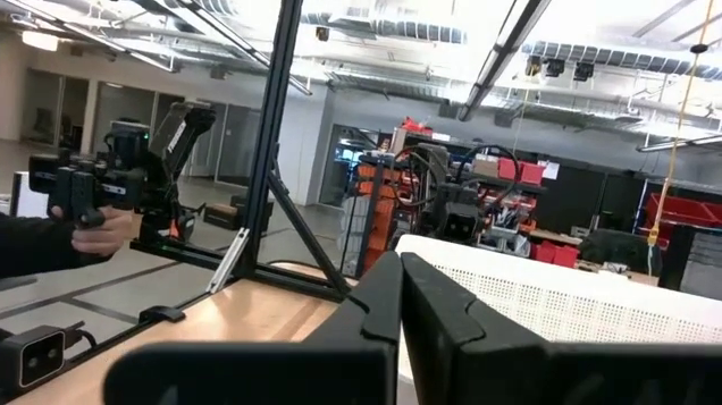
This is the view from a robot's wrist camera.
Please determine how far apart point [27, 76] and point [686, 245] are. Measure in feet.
~22.4 feet.
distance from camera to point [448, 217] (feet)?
~1.7 feet.
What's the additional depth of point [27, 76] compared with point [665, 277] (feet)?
~8.4 feet.
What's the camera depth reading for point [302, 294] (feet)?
~2.5 feet.
